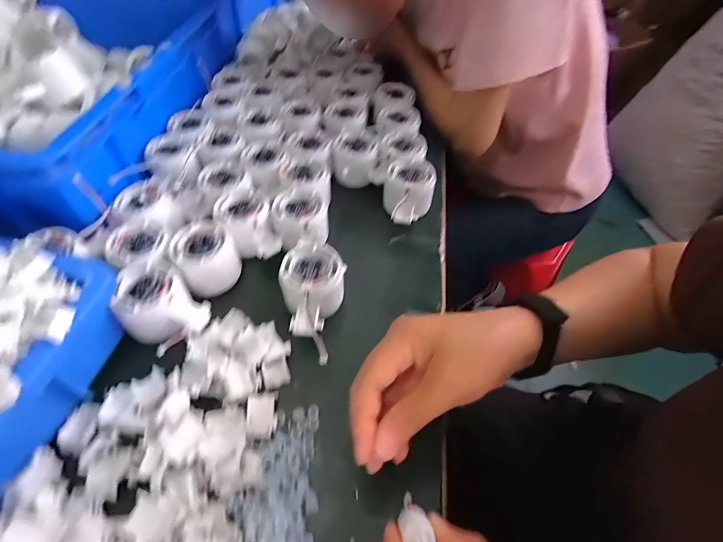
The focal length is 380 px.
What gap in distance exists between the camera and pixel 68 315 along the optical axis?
0.265 metres

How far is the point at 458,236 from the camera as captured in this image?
2.650 feet

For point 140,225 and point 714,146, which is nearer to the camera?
point 140,225

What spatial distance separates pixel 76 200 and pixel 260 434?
0.939ft

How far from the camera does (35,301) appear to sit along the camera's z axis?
0.881 feet

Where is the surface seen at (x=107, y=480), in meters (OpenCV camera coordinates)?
(-0.182, 0.150, 0.270)

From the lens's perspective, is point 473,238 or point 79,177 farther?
point 473,238

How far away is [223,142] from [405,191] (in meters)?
0.245

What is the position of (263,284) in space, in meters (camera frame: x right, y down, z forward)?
(-0.106, 0.014, 0.409)

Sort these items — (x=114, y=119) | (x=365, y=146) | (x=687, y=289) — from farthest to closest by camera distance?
(x=365, y=146) > (x=114, y=119) > (x=687, y=289)

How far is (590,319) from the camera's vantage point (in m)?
0.327

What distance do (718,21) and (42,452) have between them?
6.956 feet

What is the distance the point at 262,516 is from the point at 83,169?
0.352 meters

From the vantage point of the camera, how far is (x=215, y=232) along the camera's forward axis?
1.230ft

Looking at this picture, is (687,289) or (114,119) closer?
(687,289)

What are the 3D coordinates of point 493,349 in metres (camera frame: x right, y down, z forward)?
(0.088, 0.052, 0.252)

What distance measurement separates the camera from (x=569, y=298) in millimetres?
334

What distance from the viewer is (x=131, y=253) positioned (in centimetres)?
35.7

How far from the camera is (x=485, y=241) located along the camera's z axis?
31.42 inches

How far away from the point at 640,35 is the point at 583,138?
2.136m

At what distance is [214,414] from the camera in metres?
0.300

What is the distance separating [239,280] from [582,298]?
33.5cm

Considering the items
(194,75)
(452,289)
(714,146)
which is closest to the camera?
(194,75)
